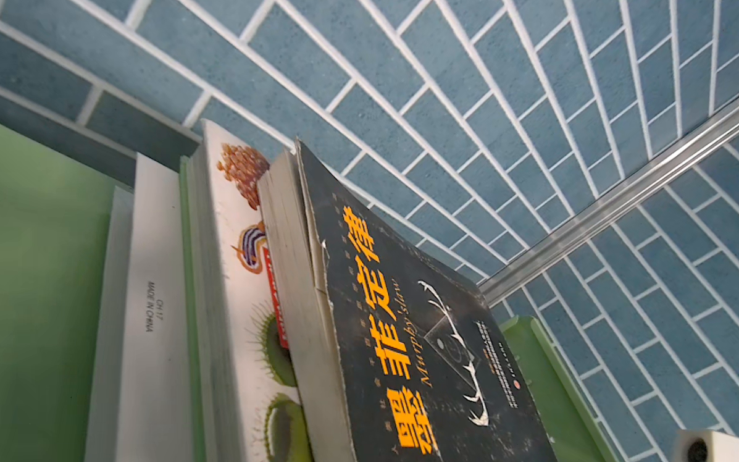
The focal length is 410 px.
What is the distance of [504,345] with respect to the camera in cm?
31.1

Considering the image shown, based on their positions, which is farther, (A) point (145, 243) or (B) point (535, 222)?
(B) point (535, 222)

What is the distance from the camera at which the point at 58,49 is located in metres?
0.29

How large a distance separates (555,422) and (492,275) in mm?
370

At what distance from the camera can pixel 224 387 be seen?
13.2 cm

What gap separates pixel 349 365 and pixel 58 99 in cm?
30.1

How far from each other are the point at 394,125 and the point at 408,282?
0.787ft

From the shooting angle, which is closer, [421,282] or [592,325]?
[421,282]

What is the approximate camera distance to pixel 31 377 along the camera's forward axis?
0.443ft

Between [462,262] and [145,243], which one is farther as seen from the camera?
[462,262]

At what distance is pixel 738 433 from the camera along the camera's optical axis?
1.682 feet

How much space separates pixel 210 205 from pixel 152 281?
1.52 inches

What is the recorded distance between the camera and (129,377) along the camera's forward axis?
0.428 ft

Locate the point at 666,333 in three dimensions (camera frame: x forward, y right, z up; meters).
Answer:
(0.599, 0.433, -0.143)

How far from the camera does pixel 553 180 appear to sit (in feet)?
2.02

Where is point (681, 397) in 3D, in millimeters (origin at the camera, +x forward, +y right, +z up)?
(562, 438, -219)

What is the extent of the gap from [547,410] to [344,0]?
403 mm

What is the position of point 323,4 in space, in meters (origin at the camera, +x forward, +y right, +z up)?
(0.338, -0.034, 0.149)

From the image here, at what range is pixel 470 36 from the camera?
15.99 inches

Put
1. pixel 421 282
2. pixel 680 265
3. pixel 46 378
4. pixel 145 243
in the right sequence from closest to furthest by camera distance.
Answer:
pixel 46 378 < pixel 145 243 < pixel 421 282 < pixel 680 265

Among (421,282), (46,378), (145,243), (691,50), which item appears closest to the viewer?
(46,378)

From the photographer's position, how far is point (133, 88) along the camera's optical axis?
0.33 metres

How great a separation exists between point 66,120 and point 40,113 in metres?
0.02
